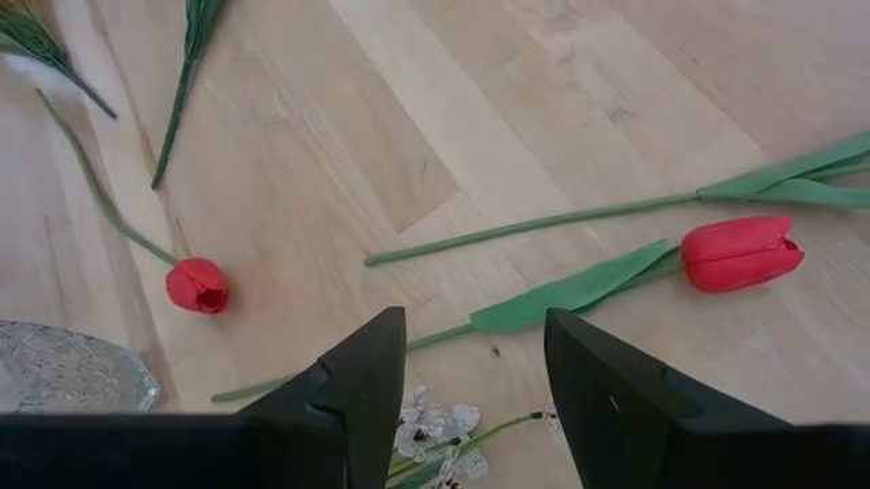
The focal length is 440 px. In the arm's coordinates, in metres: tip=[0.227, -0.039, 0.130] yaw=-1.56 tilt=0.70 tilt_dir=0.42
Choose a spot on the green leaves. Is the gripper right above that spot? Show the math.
Green leaves: at (571, 290)
Spot straight below the gripper: (538, 348)
Gap right in the picture ~ 0.019 m
Gap up in the picture ~ 0.030 m
Picture right, in the arm's axes = (cos(yaw), sin(yaw)) = (cos(-1.56), sin(-1.56)) = (0.011, -1.000)
Picture up, in the arm's axes = (-sin(yaw), cos(yaw)) = (1.000, 0.011)
Move = gap right * picture right + gap up * picture up = 0.019 * (0.011, -1.000) + 0.030 * (1.000, 0.011) = (0.030, -0.019) m
Goal = tip + move = (0.227, -0.039) + (0.030, -0.019) = (0.257, -0.058) m
Length of the move = sqrt(0.030**2 + (-0.019)**2) = 0.036 m
Lined up (within 0.02 m)? 0.036 >= 0.02, so no
